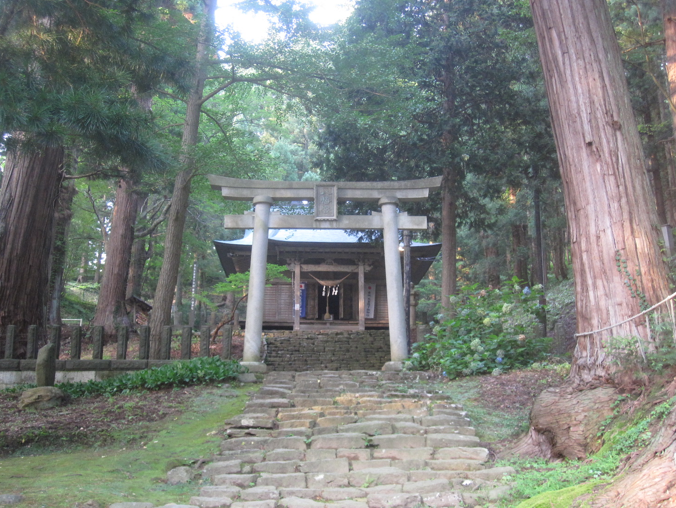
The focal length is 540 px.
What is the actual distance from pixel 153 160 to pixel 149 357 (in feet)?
17.4

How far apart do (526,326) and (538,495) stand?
6.07m

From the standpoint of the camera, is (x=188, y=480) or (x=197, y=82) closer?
(x=188, y=480)

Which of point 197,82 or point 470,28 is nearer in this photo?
point 197,82

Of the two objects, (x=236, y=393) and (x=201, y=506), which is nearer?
(x=201, y=506)

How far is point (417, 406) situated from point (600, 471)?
3.03m

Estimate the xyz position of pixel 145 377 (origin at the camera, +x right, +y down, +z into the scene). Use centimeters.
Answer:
(-286, 183, 799)

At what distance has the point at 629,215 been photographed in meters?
5.01

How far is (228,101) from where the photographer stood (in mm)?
15563

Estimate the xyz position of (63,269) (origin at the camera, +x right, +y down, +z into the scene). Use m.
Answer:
(-6.53, 0.36, 12.78)

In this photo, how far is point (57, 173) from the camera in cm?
912

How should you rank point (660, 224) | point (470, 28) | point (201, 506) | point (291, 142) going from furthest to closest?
point (291, 142) > point (470, 28) > point (660, 224) > point (201, 506)

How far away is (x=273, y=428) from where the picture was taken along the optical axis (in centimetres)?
607

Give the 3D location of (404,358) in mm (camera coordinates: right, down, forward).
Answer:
(1197, 1887, 9691)

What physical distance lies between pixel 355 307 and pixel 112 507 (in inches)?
747

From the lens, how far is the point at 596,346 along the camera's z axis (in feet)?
16.0

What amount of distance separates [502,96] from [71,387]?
1196 cm

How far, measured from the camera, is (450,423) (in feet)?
19.8

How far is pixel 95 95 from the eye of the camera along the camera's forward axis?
5.19m

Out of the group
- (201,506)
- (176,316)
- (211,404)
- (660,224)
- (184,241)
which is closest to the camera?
(201,506)

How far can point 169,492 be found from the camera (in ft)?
15.0

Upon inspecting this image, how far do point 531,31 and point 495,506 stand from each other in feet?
37.6

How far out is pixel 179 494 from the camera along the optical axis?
14.9 ft
